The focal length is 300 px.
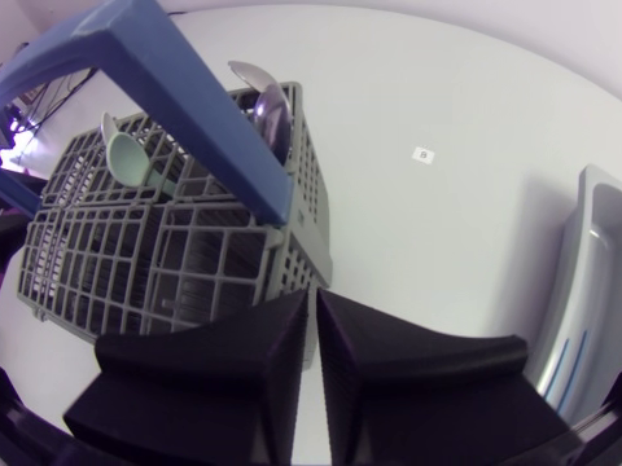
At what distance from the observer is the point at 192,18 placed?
51.3 centimetres

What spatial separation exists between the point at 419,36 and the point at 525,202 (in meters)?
0.264

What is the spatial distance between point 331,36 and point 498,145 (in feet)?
0.886

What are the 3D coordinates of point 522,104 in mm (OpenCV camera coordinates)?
(233, -139, 239)

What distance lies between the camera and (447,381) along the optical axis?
0.038 m

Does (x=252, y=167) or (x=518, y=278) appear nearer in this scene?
(x=252, y=167)

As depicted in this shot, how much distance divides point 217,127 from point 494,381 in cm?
8.4

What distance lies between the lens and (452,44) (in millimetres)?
295

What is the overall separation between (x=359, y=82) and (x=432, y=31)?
0.520 ft

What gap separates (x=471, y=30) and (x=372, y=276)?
38.2cm

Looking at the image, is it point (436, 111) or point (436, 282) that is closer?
point (436, 282)

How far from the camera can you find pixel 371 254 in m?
0.220

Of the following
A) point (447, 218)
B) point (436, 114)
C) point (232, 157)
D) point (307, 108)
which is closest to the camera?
point (232, 157)

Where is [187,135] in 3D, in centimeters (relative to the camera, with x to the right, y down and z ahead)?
(-3.2, -2.5, 6.8)

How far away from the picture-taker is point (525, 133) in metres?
0.226

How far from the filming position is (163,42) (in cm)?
5.0

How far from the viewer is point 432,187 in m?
0.229

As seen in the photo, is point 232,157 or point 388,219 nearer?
point 232,157

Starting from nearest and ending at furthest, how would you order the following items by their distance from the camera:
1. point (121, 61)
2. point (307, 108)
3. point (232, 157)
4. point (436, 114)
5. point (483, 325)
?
point (121, 61) < point (232, 157) < point (483, 325) < point (436, 114) < point (307, 108)

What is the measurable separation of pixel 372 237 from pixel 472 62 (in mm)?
262

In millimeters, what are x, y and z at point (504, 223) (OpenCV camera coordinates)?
(157, -6, 203)

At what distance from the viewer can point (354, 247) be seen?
0.739 feet

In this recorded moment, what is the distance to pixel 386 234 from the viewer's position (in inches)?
8.79
